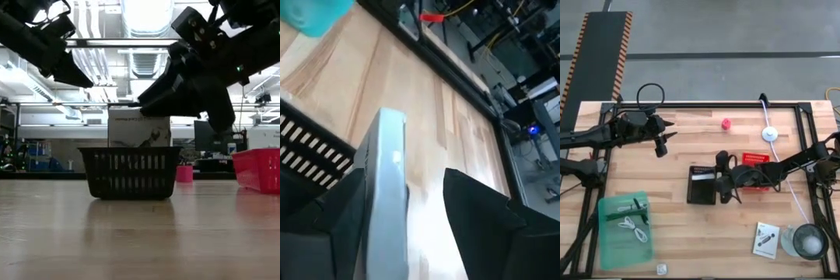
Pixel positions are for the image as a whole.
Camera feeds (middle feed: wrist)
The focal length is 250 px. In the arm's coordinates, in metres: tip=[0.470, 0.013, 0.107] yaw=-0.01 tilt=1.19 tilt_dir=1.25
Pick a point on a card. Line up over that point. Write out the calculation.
Card: at (391, 179)
Going straight down, the gripper lands at: (299, 249)
Gap right in the image ≈ -0.011 m (as if seen from straight overhead; perspective puts the point's pixel right of the landing spot)
Gap up in the image ≈ -0.004 m
Image right, in the arm's axes = (cos(yaw), sin(yaw)) = (cos(-0.01), sin(-0.01)) = (1.000, -0.010)
Image up, in the arm's axes = (-sin(yaw), cos(yaw)) = (0.010, 1.000)
Move = gap right × image right + gap up × image up = -0.011 × (1.000, -0.010) + (-0.004) × (0.010, 1.000) = (-0.011, -0.004) m
Target = tip + move = (0.470, 0.013) + (-0.011, -0.004) = (0.459, 0.009) m
Length of the move = √((-0.011)² + (-0.004)²) = 0.012 m
Lined up before the move (within 0.02 m)? 0.012 < 0.02, so yes
